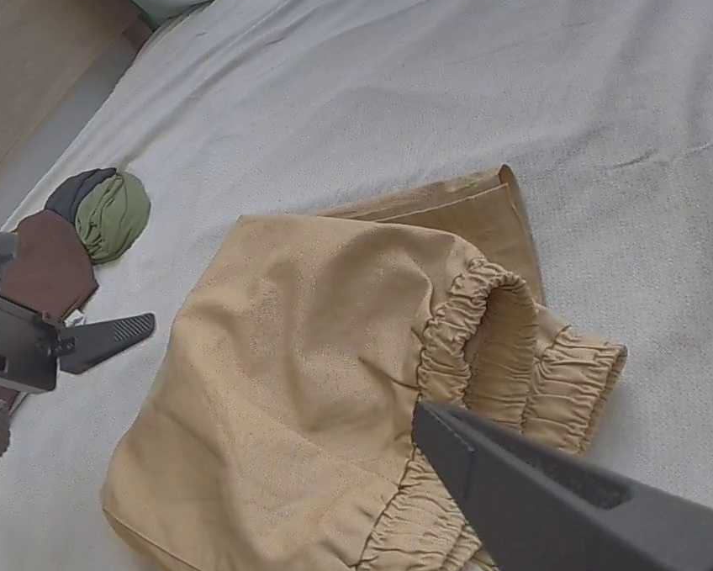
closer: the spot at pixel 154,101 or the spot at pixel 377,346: the spot at pixel 377,346
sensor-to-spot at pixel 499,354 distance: 18 cm
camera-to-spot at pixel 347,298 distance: 23 cm
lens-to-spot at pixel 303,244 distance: 27 cm
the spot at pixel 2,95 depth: 75 cm
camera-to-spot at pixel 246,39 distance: 65 cm
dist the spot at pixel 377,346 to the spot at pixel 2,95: 111 cm
